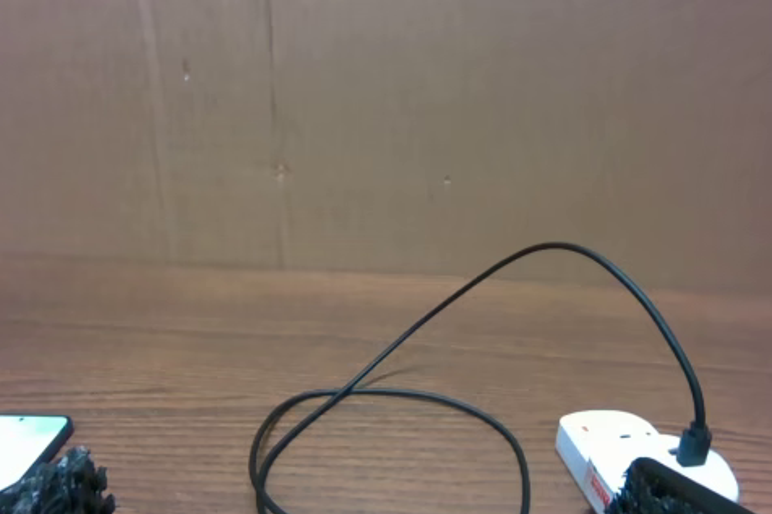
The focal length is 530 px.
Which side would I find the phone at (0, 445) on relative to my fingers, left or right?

Relative to the gripper, the phone at (0, 445) is on the left.

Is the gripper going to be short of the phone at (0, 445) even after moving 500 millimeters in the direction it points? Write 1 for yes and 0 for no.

0

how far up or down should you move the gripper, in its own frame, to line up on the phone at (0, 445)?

The up/down move of the end effector in its own frame that lines it up with the phone at (0, 445) is 171 millimeters down.

